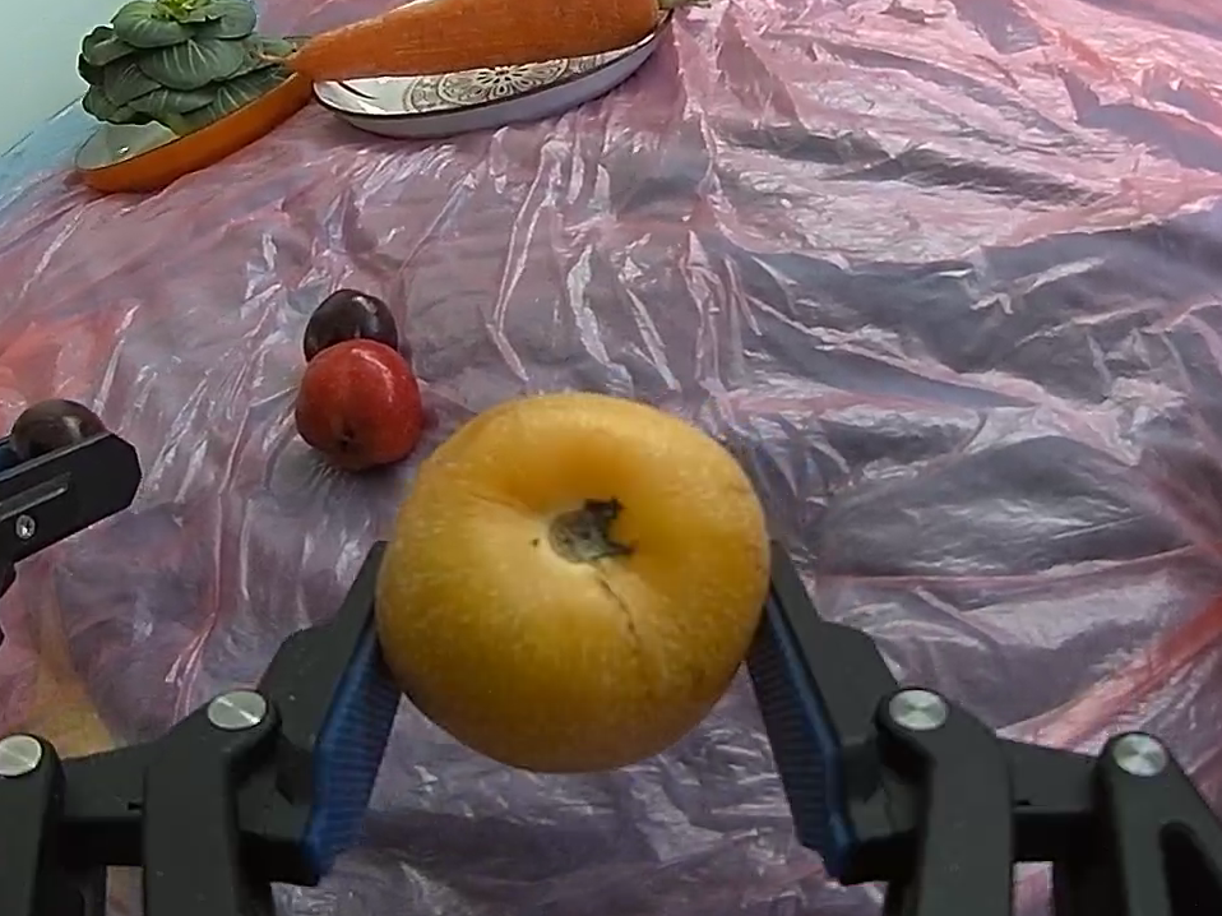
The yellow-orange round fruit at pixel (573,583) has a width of 0.046m.
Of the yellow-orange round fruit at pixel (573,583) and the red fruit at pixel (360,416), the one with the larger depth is the red fruit.
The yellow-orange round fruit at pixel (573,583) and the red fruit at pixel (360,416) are 0.115m apart.
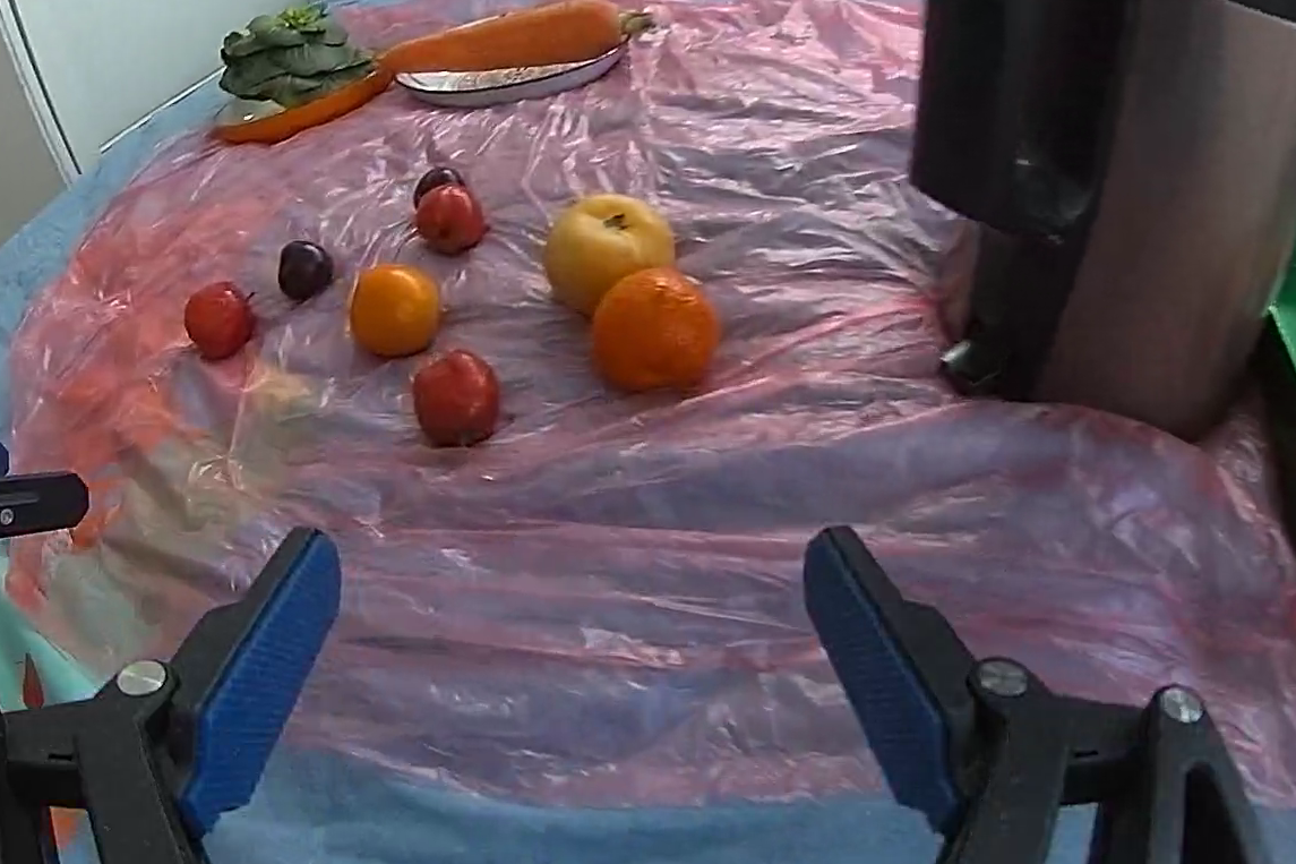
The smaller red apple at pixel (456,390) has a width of 0.031m.
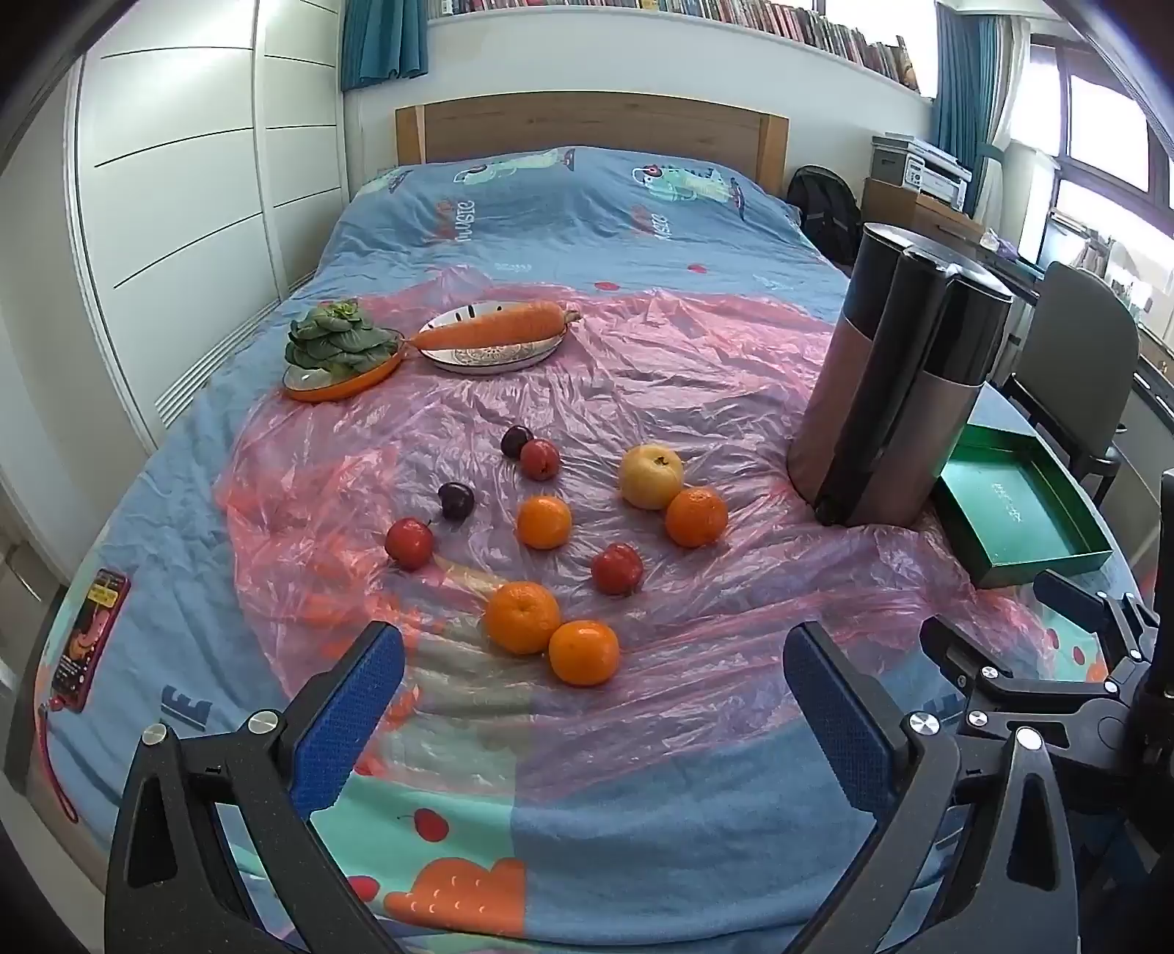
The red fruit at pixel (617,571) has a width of 0.033m.
